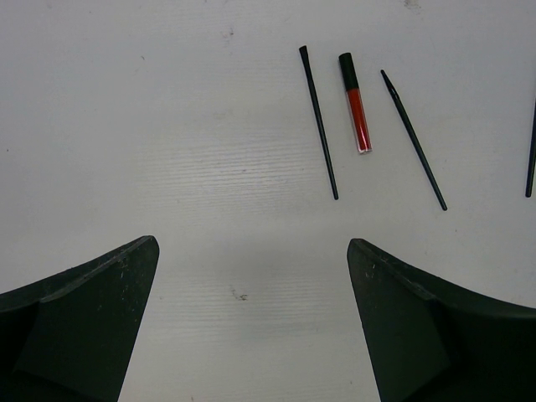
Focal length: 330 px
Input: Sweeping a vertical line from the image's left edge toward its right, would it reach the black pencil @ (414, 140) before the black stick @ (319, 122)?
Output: no
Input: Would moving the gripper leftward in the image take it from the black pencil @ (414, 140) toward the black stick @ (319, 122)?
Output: yes
